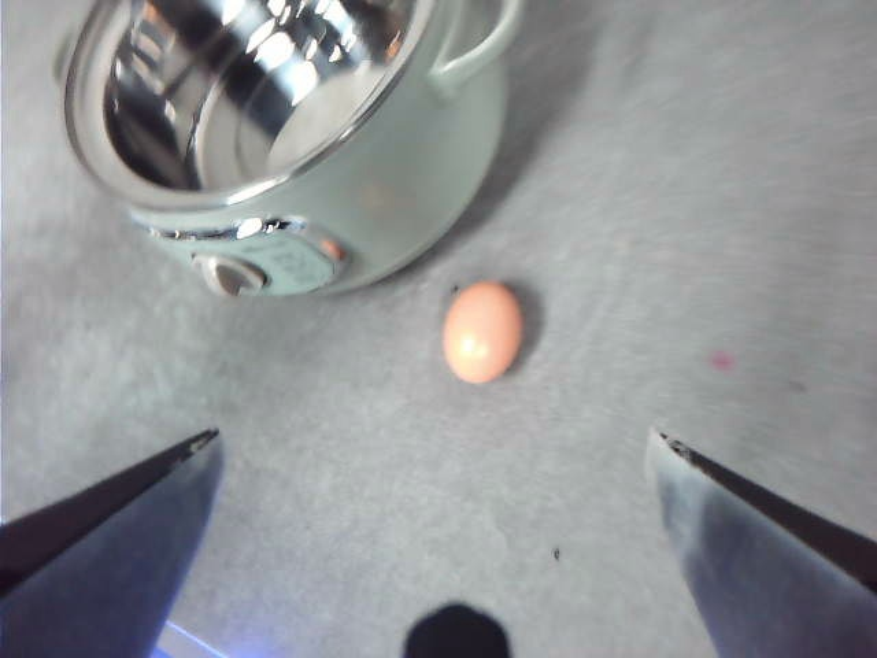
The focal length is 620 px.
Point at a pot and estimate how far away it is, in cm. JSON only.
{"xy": [254, 181], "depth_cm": 29.1}
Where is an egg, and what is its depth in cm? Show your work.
Location: (483, 322)
Edges: (483, 281), (483, 381)
Size in the image = 381 - 281 = 100 px
Actual size ≈ 5.8 cm
Depth = focal length × actual size / size in the image = 620 × 5.8 / 100 = 36.0 cm
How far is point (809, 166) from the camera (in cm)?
34.4
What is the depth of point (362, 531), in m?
0.36
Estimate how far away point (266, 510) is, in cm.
38.4
